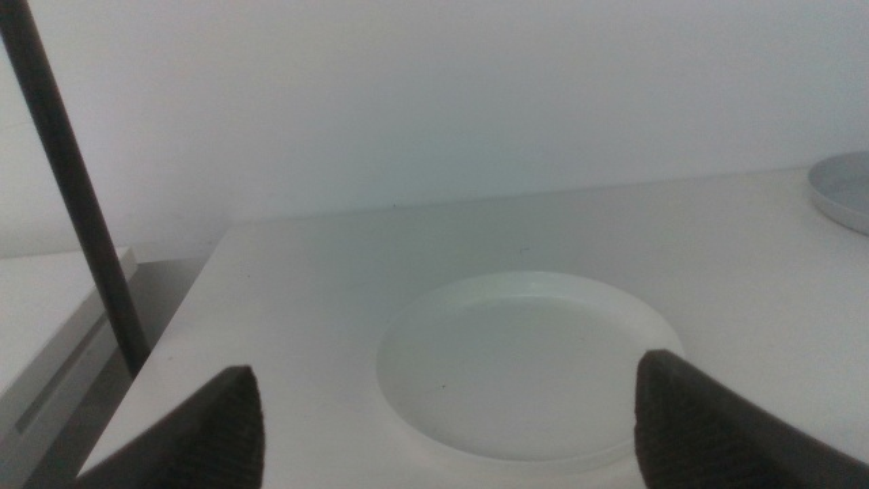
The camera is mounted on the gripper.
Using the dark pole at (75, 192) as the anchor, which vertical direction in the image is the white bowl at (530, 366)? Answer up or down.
down
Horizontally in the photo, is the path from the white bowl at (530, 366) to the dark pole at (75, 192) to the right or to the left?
left
